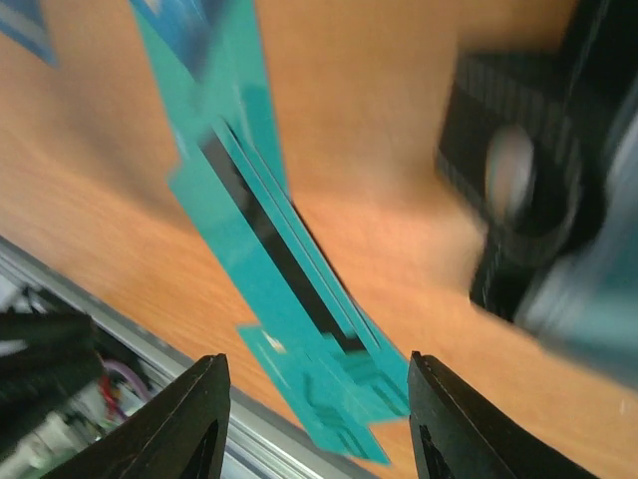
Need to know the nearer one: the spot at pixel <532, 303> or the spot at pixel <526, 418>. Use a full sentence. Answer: Comparing the spot at pixel <532, 303> and the spot at pixel <526, 418>, the smaller distance from the camera belongs to the spot at pixel <532, 303>.
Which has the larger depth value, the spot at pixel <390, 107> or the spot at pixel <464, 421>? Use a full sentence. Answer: As for the spot at pixel <390, 107> and the spot at pixel <464, 421>, the farther away is the spot at pixel <390, 107>.
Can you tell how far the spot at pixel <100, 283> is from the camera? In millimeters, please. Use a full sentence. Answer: From where the picture was taken, the spot at pixel <100, 283> is about 311 mm away.
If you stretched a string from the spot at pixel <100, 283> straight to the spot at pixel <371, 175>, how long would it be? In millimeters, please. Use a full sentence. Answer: Measured in 3D, the distance from the spot at pixel <100, 283> to the spot at pixel <371, 175> is 284 mm.
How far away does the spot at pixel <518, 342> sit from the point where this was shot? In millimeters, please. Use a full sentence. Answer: From the viewpoint of this photo, the spot at pixel <518, 342> is 103 mm away.
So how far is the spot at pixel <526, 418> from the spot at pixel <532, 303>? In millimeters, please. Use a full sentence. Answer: From the spot at pixel <526, 418> to the spot at pixel <532, 303> it is 52 mm.
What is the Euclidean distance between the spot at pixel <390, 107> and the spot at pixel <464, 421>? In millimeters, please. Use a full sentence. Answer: The spot at pixel <390, 107> and the spot at pixel <464, 421> are 67 mm apart.
